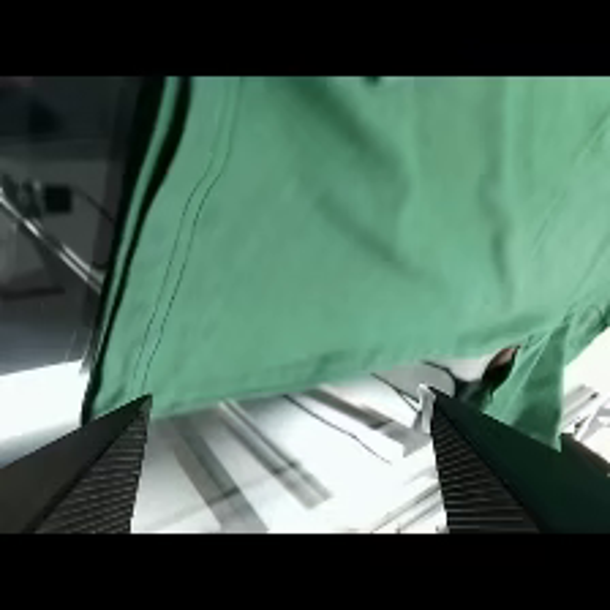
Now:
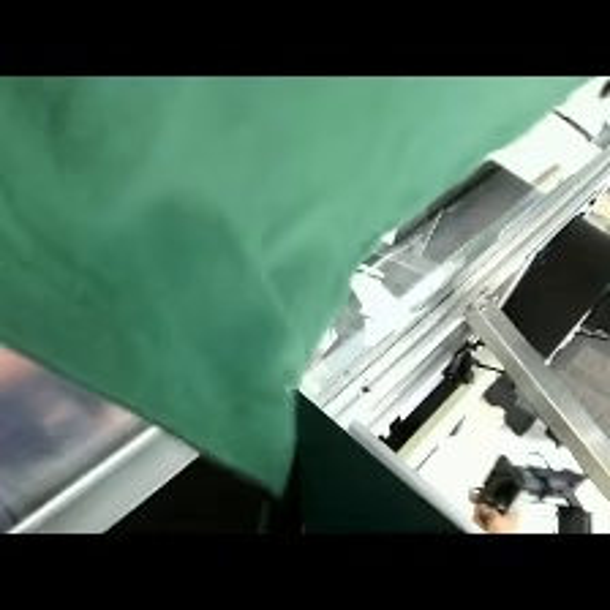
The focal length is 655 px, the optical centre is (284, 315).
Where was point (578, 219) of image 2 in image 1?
[567, 436]
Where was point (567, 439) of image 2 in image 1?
out of view
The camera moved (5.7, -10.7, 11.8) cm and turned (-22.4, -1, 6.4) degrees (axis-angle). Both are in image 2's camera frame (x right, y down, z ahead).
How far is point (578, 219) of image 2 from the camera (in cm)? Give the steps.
Same point in image 1: (567, 436)
Lens distortion: small
With the camera's turn undone = (567, 436) rotated by (22.4, 1, -6.4) degrees = (582, 143)
Disparity in y = 143 - 219 = -76 px
Pixels from centre = 143 - 315 = -172 px
Depth = (focal length × move down - pixels from centre × move ahead) / disparity = (655 × (-10.7) - (-172) × 11.8) / (-76) = (-7008.5 - (-2029.6)) / (-76) = -4978.9 / (-76) = 65.5 cm
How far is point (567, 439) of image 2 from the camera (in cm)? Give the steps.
Same point in image 1: out of view, so can't triangulate
Depth ≈ 48.8 cm
